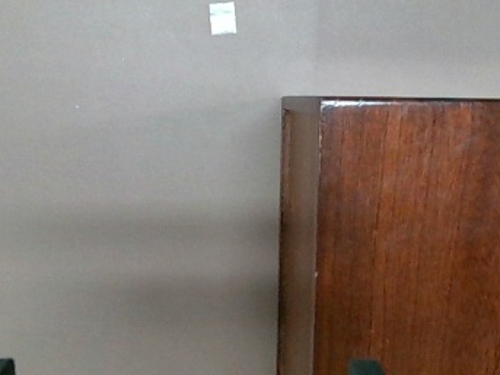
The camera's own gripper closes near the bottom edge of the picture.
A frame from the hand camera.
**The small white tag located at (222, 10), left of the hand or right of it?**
Going by the photo, right.

